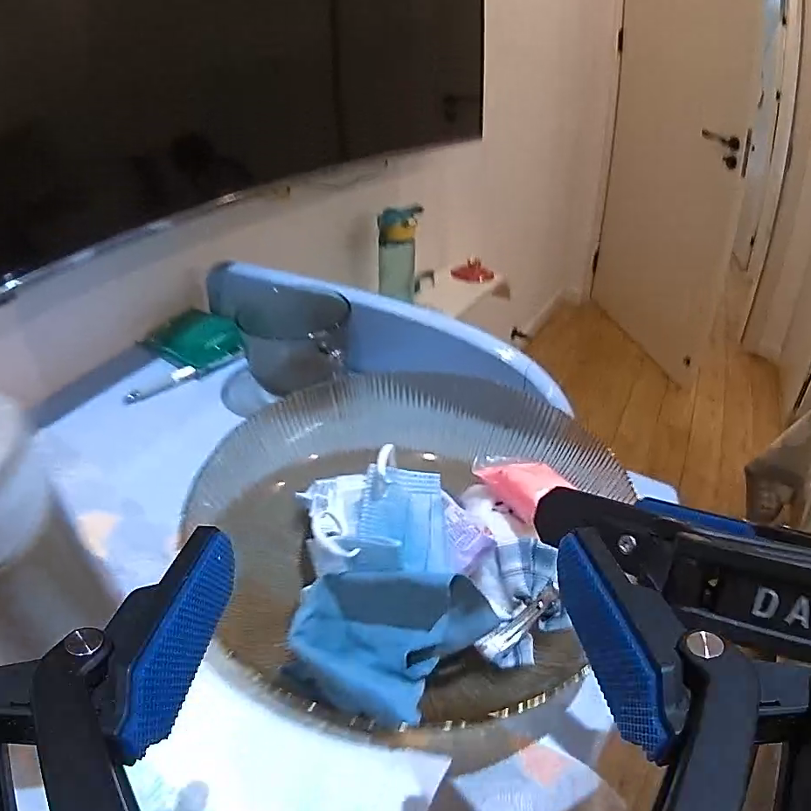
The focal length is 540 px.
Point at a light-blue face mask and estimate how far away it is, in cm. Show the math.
Location: (404, 504)
Endpoints: (360, 507), (444, 509)
Span in pixels = √((444 − 360)² + (509 − 507)²) = 84 px
Real span ≈ 4.1 cm
Depth = focal length × real span ÷ span in pixels = 540 × 4.1 ÷ 84 = 26.4 cm
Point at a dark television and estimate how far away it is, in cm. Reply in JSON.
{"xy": [142, 15], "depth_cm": 34.1}
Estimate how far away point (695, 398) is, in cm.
182.1
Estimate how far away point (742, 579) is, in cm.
8.7
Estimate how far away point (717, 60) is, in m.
1.32
